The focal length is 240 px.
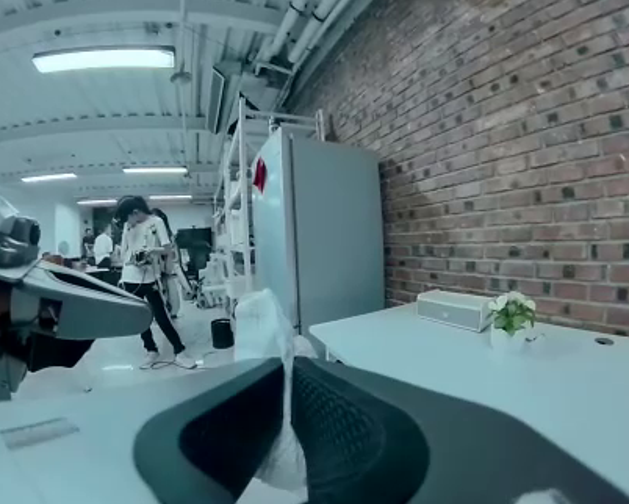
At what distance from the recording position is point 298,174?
3.104 feet

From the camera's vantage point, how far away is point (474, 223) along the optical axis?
80.9 cm

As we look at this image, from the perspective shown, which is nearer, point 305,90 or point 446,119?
point 446,119

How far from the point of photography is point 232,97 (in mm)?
2101

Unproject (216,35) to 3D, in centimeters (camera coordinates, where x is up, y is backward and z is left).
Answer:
(189.8, -149.1, 81.4)

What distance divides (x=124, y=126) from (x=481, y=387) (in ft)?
13.366

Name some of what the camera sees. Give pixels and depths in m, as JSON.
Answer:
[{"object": "wad", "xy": [260, 316], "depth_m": 0.130}]

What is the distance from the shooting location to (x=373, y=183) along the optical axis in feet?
3.749

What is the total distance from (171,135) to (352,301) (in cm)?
388.4

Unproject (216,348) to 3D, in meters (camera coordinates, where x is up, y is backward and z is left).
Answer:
(-0.966, -2.132, 0.953)

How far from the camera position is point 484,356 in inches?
19.56

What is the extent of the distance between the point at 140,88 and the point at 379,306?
128.58 inches

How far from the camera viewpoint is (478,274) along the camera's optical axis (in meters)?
0.815

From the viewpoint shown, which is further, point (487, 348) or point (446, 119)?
point (446, 119)

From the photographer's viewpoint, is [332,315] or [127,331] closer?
[127,331]

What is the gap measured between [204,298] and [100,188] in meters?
3.157

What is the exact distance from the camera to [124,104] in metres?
2.128

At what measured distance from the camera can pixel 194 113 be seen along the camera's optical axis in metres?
2.732
